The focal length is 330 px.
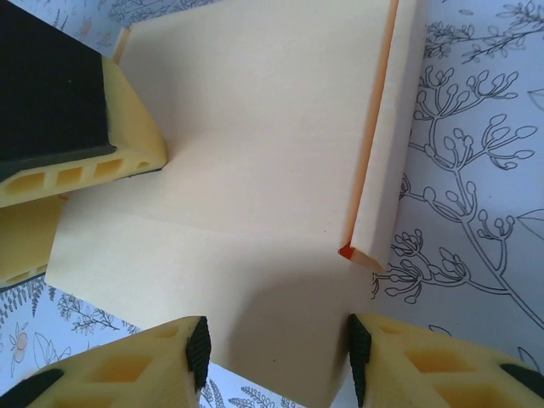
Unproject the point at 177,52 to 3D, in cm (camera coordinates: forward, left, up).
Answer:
(15.4, 4.6, 7.1)

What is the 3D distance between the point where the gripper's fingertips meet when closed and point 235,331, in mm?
17

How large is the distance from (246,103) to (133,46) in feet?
0.303

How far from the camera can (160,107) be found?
152 mm

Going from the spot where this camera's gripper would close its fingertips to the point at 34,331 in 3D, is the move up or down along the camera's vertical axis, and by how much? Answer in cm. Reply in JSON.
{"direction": "down", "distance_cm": 4.6}

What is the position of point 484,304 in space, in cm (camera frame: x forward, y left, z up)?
(10.6, -6.8, -3.3)

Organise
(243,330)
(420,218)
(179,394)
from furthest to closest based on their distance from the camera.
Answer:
1. (420,218)
2. (243,330)
3. (179,394)

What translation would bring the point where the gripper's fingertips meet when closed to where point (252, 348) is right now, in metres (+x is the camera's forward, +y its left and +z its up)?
(0.006, 0.008, -0.008)

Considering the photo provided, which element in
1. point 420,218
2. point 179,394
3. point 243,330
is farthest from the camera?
point 420,218

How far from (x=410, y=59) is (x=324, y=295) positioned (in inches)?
3.15

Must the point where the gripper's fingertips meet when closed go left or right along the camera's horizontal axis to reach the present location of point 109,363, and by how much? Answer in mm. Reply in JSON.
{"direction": "left", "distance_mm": 35}

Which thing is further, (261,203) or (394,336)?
(261,203)

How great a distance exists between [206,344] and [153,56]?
0.140 m

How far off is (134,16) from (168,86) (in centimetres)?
15.7

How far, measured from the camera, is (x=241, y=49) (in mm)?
134

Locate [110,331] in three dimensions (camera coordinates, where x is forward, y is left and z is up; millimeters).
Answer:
(178, 89, -69)

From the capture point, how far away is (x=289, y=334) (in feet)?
0.310

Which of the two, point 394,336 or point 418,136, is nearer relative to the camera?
point 394,336

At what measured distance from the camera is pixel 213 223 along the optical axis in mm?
117

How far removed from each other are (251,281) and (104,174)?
0.206 ft

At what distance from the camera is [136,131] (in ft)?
0.370

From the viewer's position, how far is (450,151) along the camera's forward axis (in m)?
0.124

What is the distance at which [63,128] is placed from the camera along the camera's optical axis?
9.1 centimetres

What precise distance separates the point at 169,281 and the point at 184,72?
0.092m

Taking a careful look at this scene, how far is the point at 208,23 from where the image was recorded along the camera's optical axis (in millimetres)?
147

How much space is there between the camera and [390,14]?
105 millimetres

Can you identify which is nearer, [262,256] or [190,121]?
[262,256]
